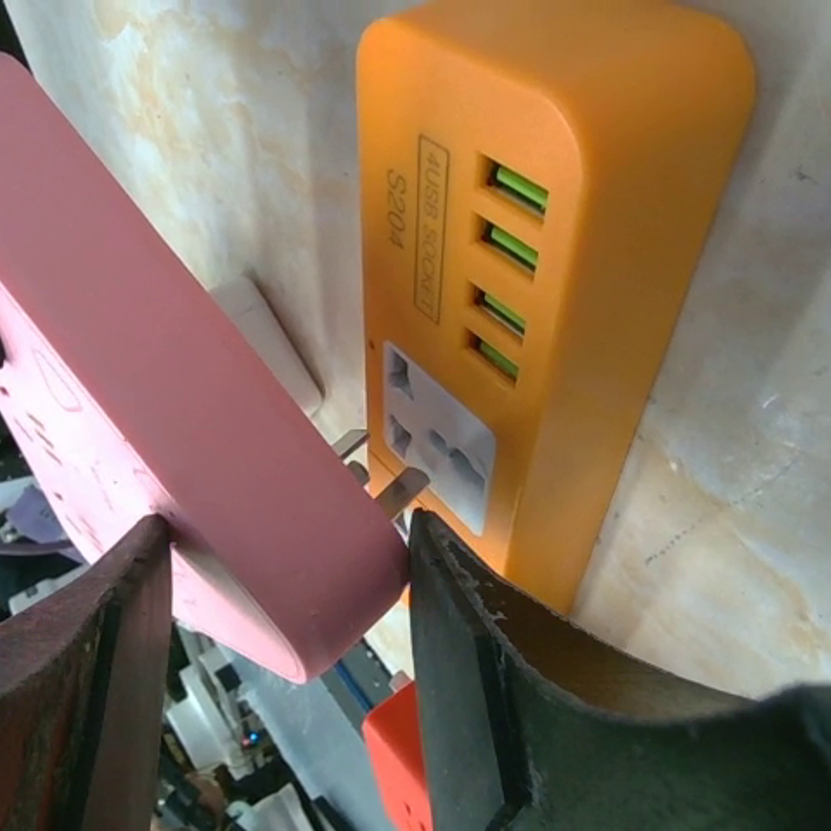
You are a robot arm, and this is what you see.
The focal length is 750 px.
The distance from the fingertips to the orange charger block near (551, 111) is 4 inches.
